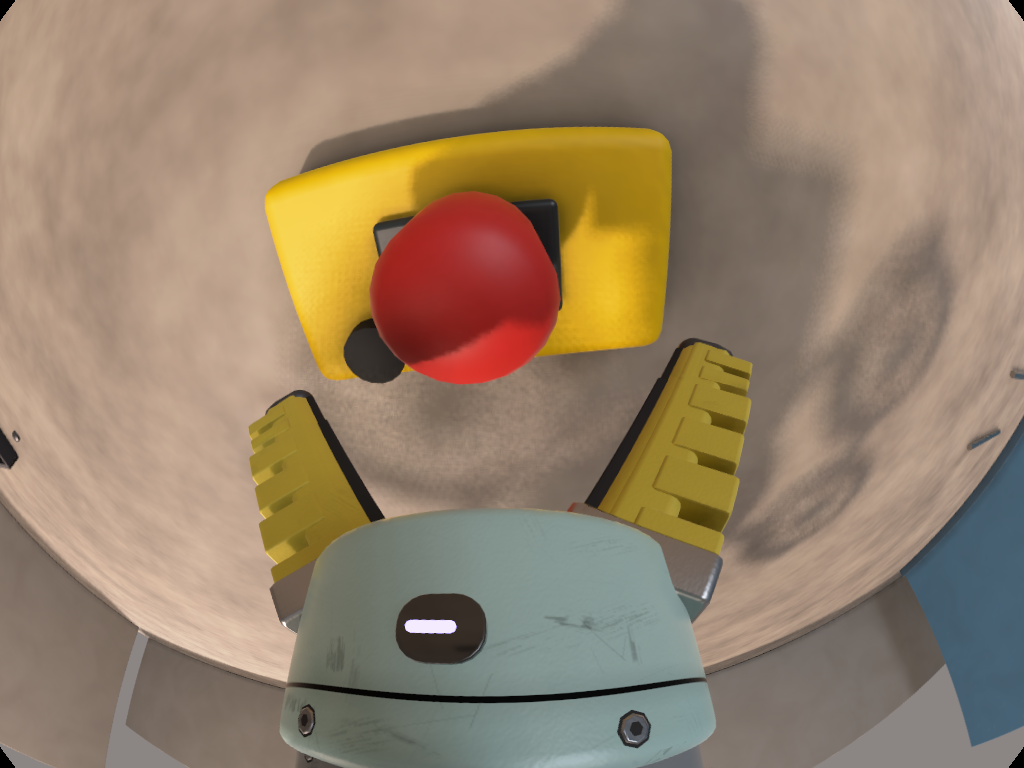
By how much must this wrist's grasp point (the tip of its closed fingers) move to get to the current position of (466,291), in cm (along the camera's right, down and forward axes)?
(-0.8, -3.5, -0.4)

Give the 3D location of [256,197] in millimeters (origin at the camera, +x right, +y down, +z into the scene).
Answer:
(-166, -121, 186)

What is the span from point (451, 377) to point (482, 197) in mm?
75

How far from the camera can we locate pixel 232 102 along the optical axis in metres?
0.145

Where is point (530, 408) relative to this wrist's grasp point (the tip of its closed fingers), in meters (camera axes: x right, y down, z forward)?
(0.021, 0.013, 0.180)

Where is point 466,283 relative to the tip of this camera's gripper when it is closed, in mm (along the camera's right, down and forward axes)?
(-8, -37, -5)

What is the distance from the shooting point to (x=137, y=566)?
0.567m

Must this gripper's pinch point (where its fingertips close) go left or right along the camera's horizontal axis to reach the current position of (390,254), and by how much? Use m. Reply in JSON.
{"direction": "left", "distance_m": 0.034}

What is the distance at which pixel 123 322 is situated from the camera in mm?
218

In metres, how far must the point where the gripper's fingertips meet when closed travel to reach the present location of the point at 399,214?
0.112

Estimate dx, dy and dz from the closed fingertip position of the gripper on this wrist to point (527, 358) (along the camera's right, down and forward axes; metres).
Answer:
(0.012, -0.015, 0.021)

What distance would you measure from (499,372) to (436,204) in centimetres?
7.1

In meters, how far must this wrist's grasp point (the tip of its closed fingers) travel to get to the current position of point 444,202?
0.079

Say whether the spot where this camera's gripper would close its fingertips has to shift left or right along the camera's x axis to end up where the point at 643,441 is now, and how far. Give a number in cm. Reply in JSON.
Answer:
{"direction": "right", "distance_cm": 3.3}

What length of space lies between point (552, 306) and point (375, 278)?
0.063 meters

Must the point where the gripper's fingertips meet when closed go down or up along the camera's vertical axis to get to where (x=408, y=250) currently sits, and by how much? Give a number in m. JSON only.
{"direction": "up", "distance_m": 0.048}

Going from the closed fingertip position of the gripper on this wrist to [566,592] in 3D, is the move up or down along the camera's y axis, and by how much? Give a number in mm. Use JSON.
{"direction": "down", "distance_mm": 17}

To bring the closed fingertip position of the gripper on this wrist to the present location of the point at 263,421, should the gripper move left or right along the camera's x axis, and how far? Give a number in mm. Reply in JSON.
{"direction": "left", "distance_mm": 69}

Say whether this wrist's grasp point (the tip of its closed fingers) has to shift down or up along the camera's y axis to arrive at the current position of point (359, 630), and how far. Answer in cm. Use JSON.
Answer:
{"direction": "down", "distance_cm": 2.1}

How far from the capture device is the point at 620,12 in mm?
136
